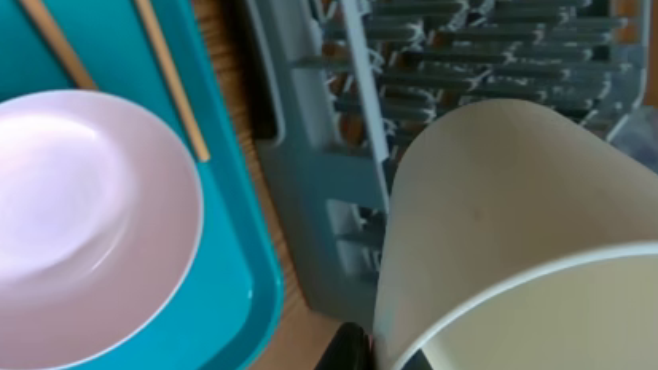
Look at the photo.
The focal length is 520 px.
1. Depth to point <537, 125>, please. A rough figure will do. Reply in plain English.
The distance between the lens and point <537, 125> is 0.11 m.
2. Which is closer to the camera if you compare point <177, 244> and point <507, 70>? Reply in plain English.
Of the two, point <177, 244> and point <507, 70>, the one nearest the camera is point <177, 244>.
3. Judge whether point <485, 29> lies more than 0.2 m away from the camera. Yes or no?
yes
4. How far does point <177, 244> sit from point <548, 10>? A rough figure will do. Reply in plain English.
Point <548, 10> and point <177, 244> are 0.39 m apart.
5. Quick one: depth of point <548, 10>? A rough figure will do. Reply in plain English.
Point <548, 10> lies at roughly 0.46 m from the camera.
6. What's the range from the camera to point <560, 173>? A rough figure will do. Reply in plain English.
From the viewpoint of this photo, point <560, 173> is 0.08 m away.
